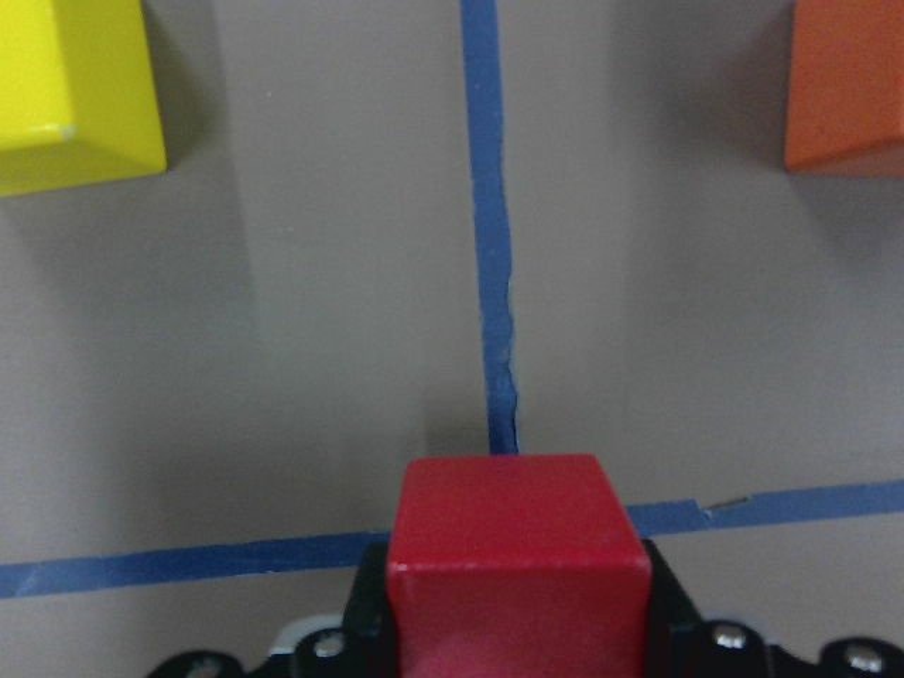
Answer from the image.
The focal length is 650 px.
(1) The red block located at column 519, row 571 closer than 1.2 in to the fingertips?
Solution: nope
